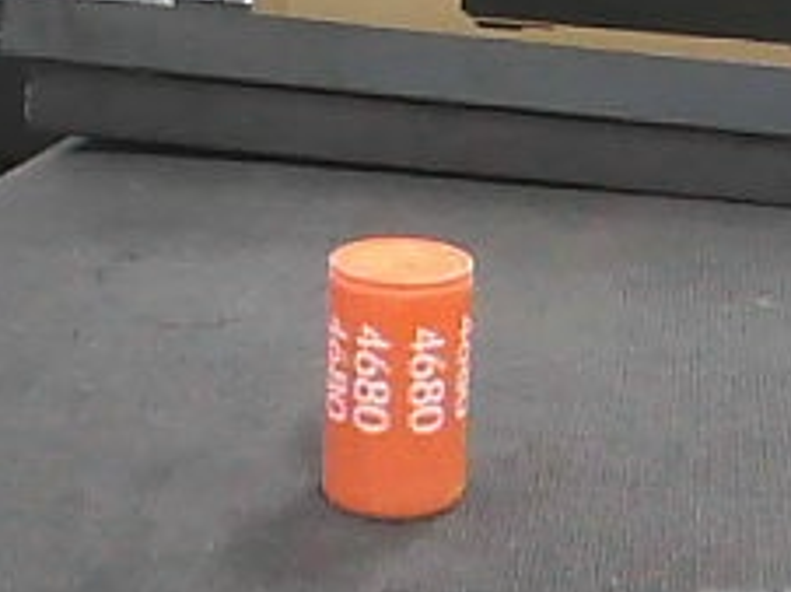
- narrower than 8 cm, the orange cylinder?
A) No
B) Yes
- B
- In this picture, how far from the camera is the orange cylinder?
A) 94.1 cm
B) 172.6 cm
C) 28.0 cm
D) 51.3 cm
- D
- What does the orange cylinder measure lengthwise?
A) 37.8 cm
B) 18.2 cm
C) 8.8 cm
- C
